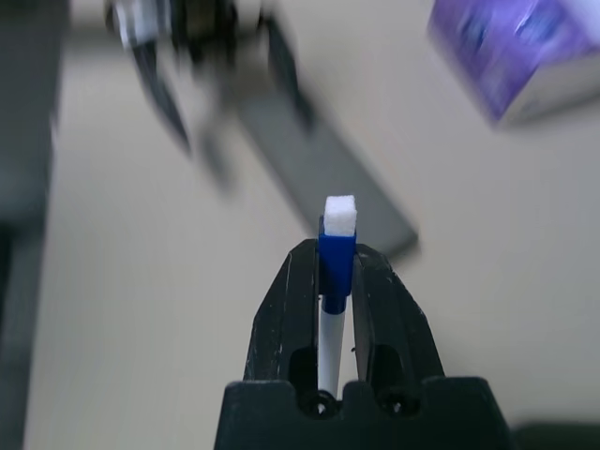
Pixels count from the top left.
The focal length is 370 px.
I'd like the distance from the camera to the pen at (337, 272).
approximately 0.117 m
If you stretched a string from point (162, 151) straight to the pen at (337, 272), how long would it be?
approximately 0.219 m
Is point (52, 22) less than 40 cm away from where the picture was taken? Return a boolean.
false
